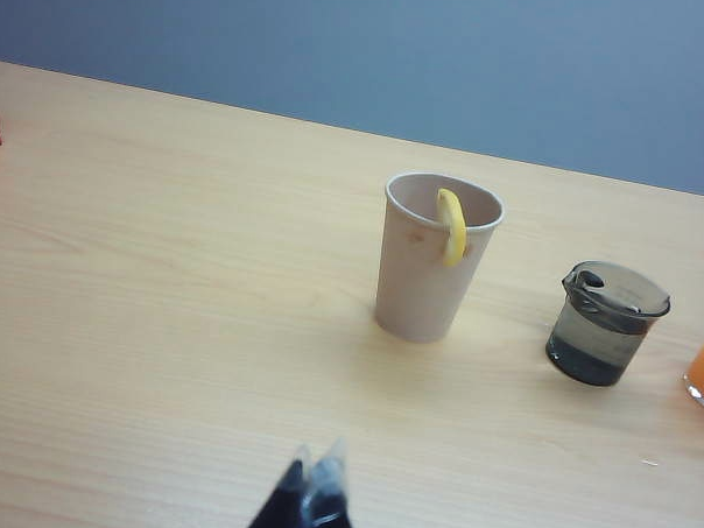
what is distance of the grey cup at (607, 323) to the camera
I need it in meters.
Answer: 0.316 m
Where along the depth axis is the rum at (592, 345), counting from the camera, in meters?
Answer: 0.326 m
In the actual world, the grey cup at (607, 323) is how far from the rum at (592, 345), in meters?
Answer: 0.019 m
